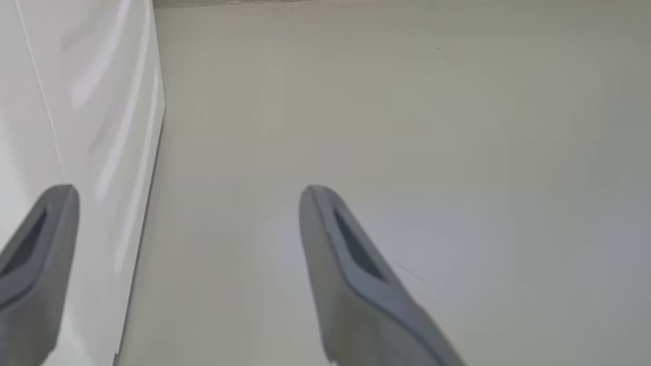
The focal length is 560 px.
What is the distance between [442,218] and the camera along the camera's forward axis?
63.2 centimetres

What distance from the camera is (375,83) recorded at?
2.613ft

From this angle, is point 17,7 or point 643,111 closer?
point 17,7

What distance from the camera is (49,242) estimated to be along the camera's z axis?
7.8 centimetres

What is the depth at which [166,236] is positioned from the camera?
58.2 cm

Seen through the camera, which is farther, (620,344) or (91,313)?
(620,344)

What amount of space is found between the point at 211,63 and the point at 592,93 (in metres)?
0.497

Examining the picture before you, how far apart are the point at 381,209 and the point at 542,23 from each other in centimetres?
48.0

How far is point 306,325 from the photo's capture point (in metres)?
0.528

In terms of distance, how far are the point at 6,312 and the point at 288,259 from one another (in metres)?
0.514

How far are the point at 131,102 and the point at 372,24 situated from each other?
1.648 ft

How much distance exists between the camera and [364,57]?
2.757 feet

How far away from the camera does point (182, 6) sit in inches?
36.55

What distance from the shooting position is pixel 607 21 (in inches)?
37.00

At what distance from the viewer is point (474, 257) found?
0.601 m

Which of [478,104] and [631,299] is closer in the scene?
[631,299]

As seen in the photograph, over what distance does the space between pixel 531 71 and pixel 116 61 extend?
59.8cm

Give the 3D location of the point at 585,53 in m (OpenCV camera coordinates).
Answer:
(0.354, -0.182, 0.872)

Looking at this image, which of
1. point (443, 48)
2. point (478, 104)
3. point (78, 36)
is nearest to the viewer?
point (78, 36)

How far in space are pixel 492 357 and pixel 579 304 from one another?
0.340ft

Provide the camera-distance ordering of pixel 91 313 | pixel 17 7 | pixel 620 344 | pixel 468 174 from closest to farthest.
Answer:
pixel 17 7
pixel 91 313
pixel 620 344
pixel 468 174

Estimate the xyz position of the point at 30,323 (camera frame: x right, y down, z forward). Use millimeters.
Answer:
(-39, 20, 71)

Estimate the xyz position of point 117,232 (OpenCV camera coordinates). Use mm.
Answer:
(-175, 46, 467)
